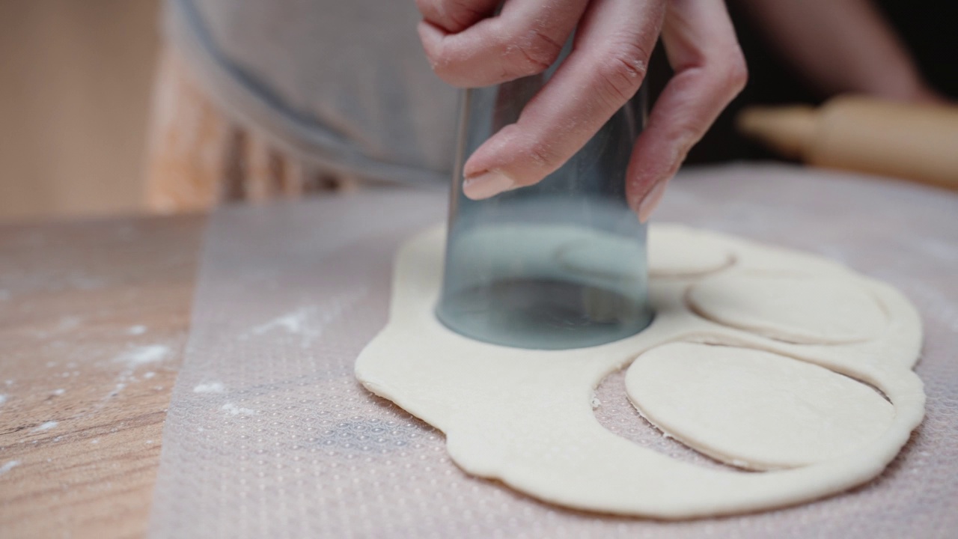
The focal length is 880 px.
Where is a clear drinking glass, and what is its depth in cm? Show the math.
Location: (545, 238)
Edge pixels: (545, 347), (568, 45)
Apparent span = sqrt((568 - 545)^2 + (347 - 45)^2) = 303 px
Physical span ≈ 11.1 cm
Depth = focal length * physical span / apparent span = 880 * 11.1 / 303 = 32.2 cm
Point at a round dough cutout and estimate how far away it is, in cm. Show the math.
Location: (754, 406)
Edge pixels: (626, 382), (886, 429)
Apparent span = sqrt((886 - 626)^2 + (429 - 382)^2) = 264 px
Physical span ≈ 7.9 cm
Depth = focal length * physical span / apparent span = 880 * 7.9 / 264 = 26.3 cm
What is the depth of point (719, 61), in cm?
29.4
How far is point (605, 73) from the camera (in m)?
0.256
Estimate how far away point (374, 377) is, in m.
0.279
